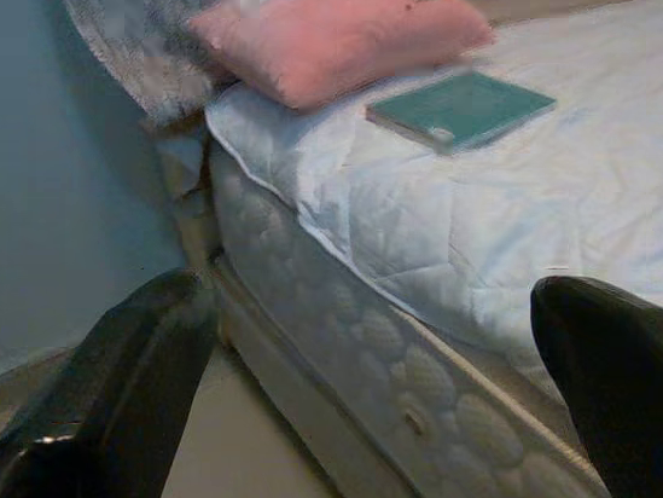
Which of the surface at (547,429) and the surface at (413,261) is at the front, depth-wise? -> The surface at (547,429).
which is nearer, the surface at (271,328) or the surface at (604,444) -> The surface at (604,444).
I need to know: is the surface at (390,407) nearer the camera than the surface at (621,276) is? -> No.
Length of the straight line joining the surface at (547,429) and the surface at (604,444)? (in cm) -> Around 36 cm.
Estimate the camera's range to the surface at (453,496). (in cm) -> Around 52 cm.
Determine the distance from the surface at (453,496) to the surface at (271,328). (in cm) -> Around 42 cm.
Please compute the straight-line distance between the surface at (413,261) and the surface at (621,276). (in cm) -> Around 19 cm.
